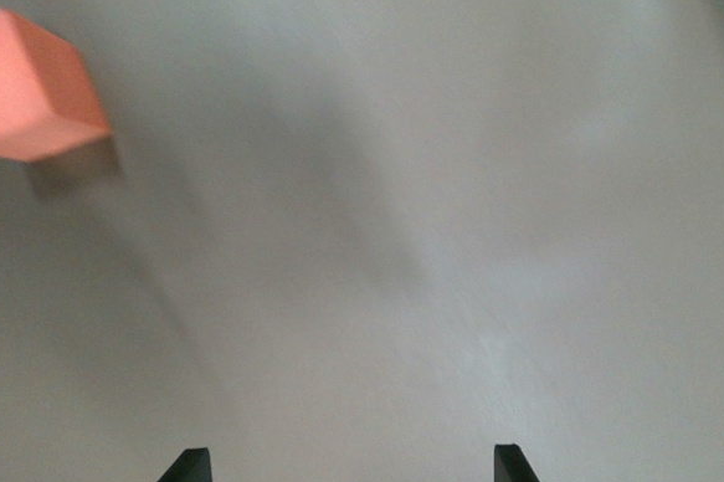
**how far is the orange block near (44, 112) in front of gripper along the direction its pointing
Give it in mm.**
107

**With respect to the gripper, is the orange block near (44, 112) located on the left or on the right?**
left

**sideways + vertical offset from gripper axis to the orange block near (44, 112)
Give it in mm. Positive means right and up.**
[-169, 137]

